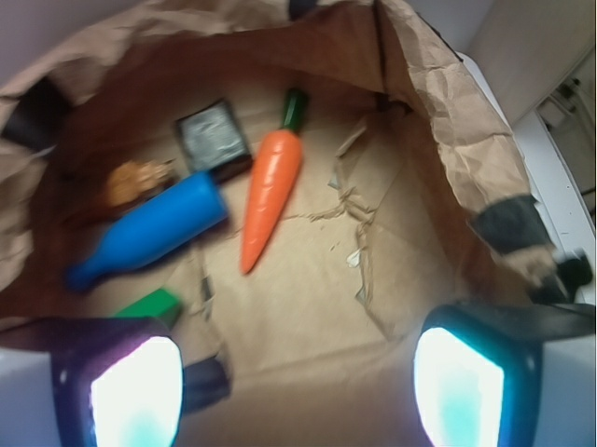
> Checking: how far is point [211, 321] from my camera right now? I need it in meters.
0.179 m.
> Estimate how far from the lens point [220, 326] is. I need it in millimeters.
178 mm.
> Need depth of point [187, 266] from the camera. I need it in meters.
0.187 m.
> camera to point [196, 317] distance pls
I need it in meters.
0.180 m.
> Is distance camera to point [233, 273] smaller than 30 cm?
Yep.
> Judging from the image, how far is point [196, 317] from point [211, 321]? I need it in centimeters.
0.9 cm.
